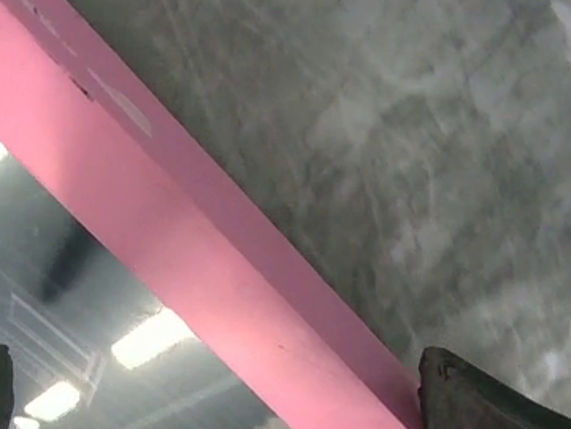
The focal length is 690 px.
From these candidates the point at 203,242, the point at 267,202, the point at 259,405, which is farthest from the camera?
the point at 259,405

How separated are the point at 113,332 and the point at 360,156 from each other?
0.076m

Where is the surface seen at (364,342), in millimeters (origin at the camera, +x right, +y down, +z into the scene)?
(16, 27, 143)

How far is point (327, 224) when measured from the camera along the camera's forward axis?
0.505ft

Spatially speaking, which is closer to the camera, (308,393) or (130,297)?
(308,393)

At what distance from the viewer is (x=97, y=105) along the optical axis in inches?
4.68

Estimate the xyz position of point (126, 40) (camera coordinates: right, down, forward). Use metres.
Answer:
(-0.033, -0.035, 0.141)

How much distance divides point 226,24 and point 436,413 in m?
0.087

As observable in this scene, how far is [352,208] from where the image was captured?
15.2cm

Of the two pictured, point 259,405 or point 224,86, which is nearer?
point 224,86

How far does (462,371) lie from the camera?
5.00 inches

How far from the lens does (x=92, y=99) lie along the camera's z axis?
11.9cm

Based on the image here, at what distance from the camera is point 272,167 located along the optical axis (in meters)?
0.150

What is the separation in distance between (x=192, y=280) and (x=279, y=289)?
1.7 cm

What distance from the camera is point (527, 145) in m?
0.143

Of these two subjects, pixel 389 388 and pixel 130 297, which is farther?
pixel 130 297

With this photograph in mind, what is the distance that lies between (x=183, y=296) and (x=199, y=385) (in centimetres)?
4.9

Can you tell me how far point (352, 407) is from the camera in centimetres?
14.0

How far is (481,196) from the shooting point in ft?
0.488

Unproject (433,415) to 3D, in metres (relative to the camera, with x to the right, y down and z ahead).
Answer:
(0.029, 0.040, 0.136)

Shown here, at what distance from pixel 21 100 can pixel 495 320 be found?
0.112m

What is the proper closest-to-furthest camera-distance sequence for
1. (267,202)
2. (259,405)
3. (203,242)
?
(203,242)
(267,202)
(259,405)

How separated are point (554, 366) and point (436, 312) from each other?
3.2 cm
